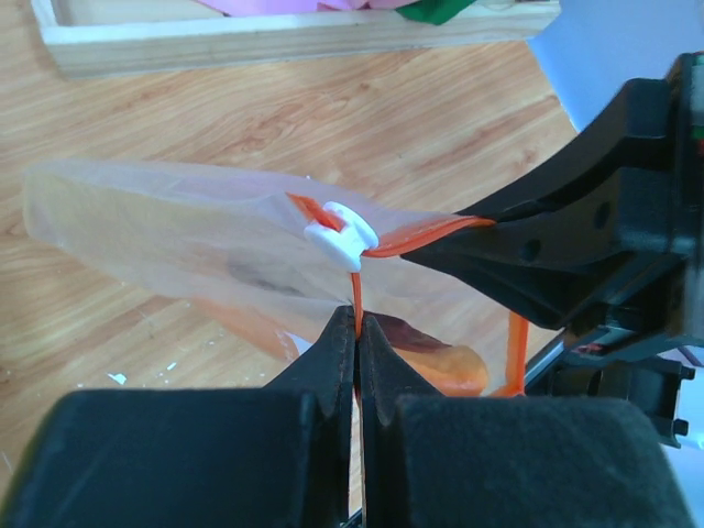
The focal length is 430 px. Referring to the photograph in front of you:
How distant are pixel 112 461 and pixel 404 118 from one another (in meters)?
0.505

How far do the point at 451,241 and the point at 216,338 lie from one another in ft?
0.922

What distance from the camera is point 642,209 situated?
10.4cm

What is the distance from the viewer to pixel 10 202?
1.150ft

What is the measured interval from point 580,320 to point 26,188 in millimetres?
416

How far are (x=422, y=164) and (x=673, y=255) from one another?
1.338 feet

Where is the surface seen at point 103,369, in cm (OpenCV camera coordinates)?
(-21.3, 8.5, 35.5)

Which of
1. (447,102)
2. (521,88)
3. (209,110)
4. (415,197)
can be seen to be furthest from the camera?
(521,88)

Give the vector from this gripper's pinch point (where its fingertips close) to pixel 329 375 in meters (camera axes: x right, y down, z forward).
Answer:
(-0.005, 0.004, -0.062)

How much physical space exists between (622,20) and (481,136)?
0.231 metres

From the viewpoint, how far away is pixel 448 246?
0.177 metres

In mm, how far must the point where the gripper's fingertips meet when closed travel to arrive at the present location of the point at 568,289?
86

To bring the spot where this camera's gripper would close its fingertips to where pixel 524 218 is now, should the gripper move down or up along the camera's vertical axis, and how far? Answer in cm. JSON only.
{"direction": "up", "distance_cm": 3.7}

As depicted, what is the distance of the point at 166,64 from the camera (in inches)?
15.75

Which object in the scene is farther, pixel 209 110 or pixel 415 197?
pixel 415 197

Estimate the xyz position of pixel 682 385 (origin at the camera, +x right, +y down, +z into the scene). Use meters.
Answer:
(0.277, 0.101, 0.363)

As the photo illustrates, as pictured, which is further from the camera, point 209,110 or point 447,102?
point 447,102

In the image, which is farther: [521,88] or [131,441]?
[521,88]

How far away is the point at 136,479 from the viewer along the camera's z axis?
30 millimetres

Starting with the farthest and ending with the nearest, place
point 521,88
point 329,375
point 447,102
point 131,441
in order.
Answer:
point 521,88
point 447,102
point 329,375
point 131,441

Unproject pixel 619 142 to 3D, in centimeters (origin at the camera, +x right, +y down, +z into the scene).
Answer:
(7.0, -3.4, 11.5)

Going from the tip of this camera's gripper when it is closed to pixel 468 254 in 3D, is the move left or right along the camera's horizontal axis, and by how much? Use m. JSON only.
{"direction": "right", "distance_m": 0.044}

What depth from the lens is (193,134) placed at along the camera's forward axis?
410 millimetres

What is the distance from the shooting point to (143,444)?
0.104 feet

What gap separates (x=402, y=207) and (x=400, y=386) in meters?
0.404

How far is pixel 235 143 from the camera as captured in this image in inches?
16.65

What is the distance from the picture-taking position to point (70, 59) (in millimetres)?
356
